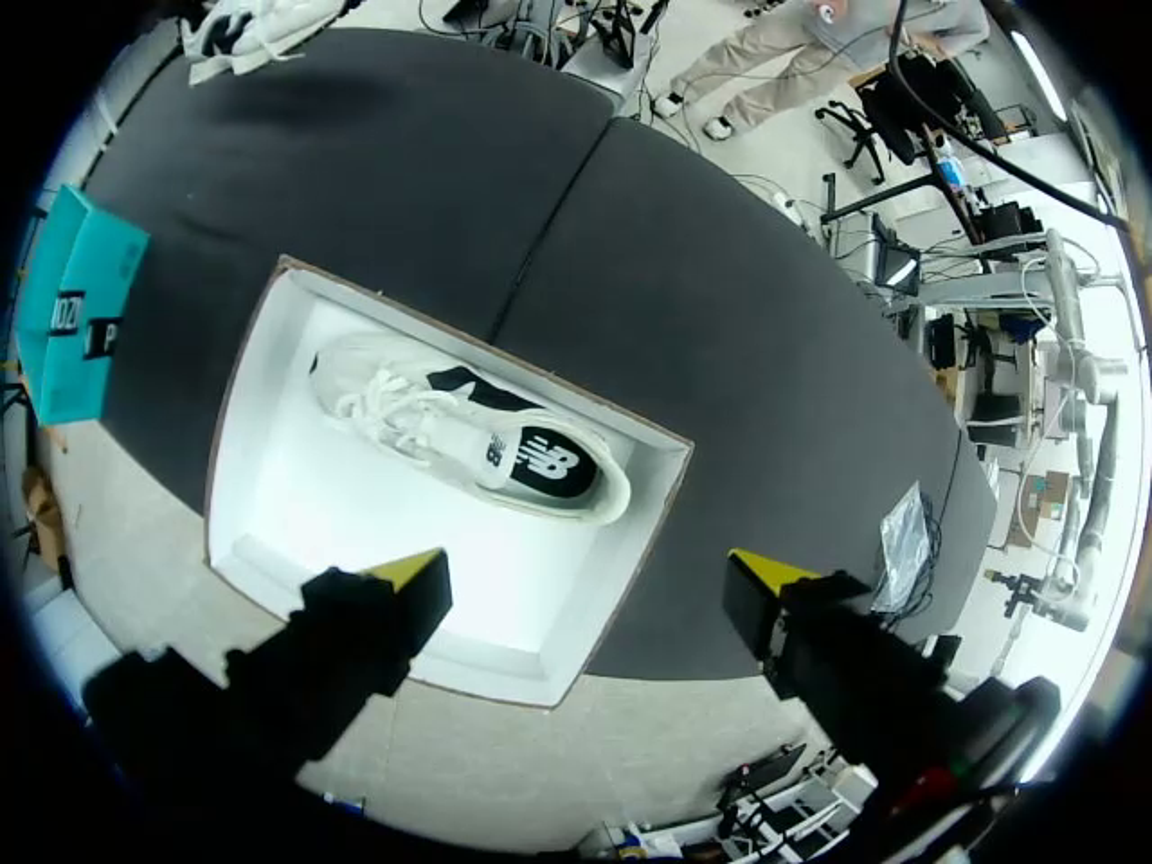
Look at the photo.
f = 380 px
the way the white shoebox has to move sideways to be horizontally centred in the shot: right.
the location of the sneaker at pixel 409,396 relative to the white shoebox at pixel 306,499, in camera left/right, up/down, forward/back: 0.156 m right, 0.097 m up and 0.049 m back
